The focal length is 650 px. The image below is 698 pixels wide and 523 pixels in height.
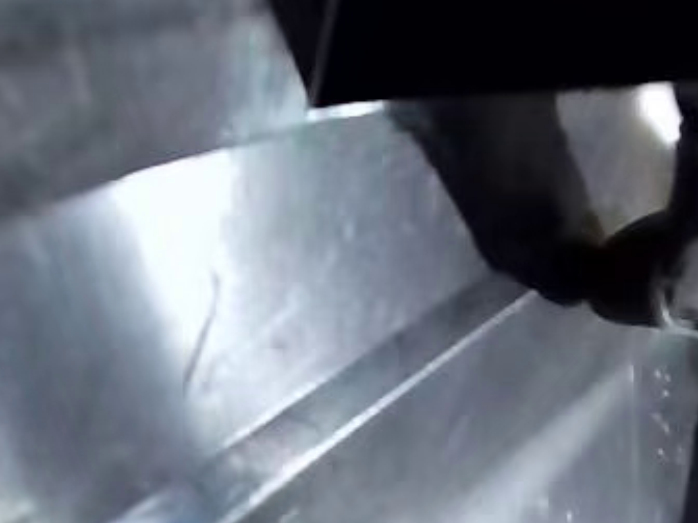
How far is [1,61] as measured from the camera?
0.081m

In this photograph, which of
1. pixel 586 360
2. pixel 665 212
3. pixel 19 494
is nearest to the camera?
pixel 19 494

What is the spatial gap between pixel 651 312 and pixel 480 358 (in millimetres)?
33

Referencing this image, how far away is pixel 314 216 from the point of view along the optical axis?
109 millimetres

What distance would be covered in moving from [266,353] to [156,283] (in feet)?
0.073

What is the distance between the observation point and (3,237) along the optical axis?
0.264 feet

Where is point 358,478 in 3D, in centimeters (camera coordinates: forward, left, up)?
(11.8, -0.2, -4.1)

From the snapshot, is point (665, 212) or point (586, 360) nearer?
point (665, 212)

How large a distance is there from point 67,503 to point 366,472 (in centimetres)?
5.5

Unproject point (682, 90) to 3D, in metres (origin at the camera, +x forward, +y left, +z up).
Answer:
(0.058, -0.028, 0.014)

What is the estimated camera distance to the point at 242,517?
0.339 ft

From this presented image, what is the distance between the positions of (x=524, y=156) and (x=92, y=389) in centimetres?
8.6

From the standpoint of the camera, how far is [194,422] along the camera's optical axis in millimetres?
98

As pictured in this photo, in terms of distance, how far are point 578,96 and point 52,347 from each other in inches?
3.62

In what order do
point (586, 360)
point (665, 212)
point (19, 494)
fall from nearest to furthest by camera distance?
point (19, 494)
point (665, 212)
point (586, 360)

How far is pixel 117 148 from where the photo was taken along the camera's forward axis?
9.0cm

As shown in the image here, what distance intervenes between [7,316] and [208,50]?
0.155 ft

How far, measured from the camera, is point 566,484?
0.504 feet

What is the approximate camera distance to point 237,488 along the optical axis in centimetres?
10.3

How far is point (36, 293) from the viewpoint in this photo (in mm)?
83

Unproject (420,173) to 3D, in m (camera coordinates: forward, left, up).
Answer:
(0.119, -0.013, 0.015)

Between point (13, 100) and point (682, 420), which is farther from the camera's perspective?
point (682, 420)
